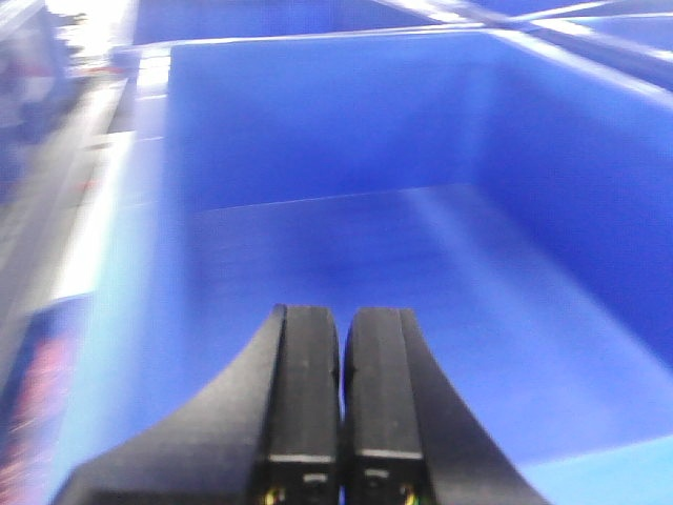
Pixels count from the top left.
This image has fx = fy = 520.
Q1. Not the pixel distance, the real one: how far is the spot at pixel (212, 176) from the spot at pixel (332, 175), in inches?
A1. 4.7

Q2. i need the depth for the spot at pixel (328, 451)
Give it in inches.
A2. 3.0

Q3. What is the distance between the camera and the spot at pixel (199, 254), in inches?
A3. 17.9

